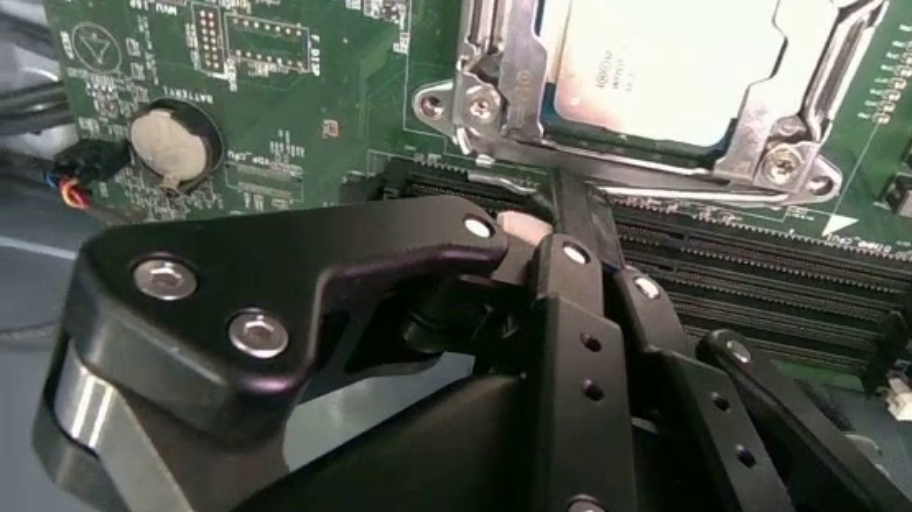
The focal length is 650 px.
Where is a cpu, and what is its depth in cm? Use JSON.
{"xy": [669, 30], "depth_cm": 13.3}
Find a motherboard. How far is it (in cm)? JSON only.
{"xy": [265, 33], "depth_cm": 15.3}
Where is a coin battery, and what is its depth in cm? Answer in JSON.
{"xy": [175, 144], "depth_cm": 16.6}
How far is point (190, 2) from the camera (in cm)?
15.1
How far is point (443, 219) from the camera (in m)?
0.107
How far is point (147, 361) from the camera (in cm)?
6.5
